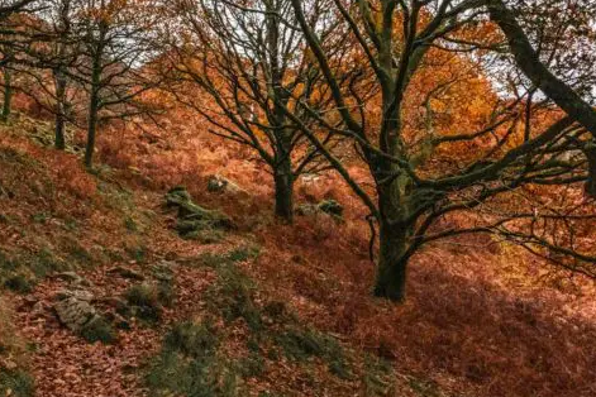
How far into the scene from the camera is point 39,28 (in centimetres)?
1698

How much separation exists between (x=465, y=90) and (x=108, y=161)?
1263 cm

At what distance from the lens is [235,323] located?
9.41 metres

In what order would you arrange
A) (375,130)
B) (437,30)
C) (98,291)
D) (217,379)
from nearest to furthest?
(217,379)
(98,291)
(437,30)
(375,130)

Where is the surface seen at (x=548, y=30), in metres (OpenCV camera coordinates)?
(3.05, -2.13, 7.75)

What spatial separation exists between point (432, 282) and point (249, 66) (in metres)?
8.78

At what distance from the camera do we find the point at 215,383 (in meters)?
7.01

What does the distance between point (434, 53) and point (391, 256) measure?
6.41 meters

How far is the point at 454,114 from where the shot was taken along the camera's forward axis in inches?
825

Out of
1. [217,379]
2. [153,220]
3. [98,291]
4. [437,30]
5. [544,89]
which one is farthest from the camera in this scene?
[153,220]

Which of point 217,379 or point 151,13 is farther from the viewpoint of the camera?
point 151,13

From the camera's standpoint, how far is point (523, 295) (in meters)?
17.8

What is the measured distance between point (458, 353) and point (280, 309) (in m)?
3.72

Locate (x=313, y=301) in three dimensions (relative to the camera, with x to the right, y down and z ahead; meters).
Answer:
(0.21, 2.04, 12.56)

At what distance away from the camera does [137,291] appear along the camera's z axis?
9.02 m

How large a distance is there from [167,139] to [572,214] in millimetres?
19126

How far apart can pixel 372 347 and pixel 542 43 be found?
5.87 m

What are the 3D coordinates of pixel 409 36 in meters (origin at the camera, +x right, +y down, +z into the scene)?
(1.92, -2.92, 10.69)

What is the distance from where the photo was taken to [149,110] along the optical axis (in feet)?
63.2

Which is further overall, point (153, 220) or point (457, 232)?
point (153, 220)

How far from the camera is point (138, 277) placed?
10.2 metres

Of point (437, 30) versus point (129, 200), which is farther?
point (129, 200)

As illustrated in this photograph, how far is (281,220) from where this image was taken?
63.0ft
